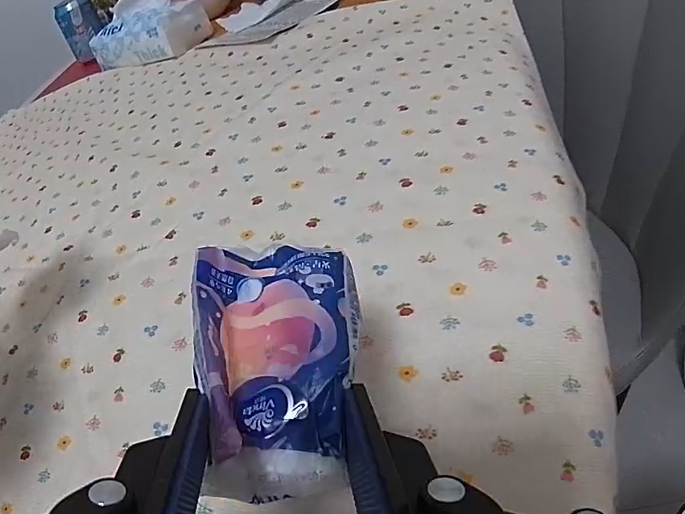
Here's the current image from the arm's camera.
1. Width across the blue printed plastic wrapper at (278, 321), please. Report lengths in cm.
~4.1 cm
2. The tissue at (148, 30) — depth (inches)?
~20.7 in
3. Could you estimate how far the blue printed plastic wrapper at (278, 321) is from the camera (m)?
~0.134 m
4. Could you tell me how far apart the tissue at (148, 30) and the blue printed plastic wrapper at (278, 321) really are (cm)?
~51.5 cm
